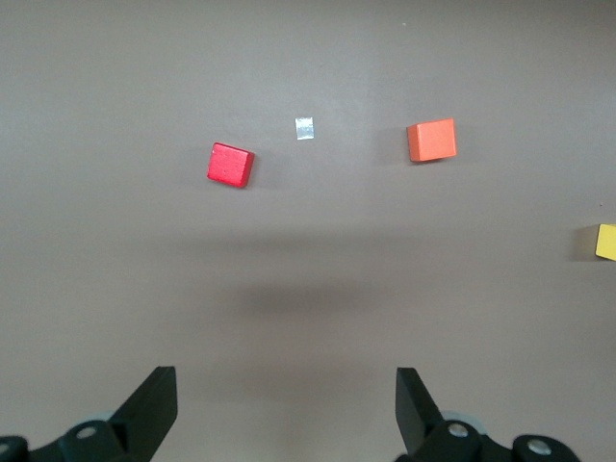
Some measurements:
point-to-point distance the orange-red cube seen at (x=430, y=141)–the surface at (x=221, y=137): 29.2 cm
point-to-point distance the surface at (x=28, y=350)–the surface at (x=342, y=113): 61.5 cm
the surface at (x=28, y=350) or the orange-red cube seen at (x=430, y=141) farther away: The surface at (x=28, y=350)
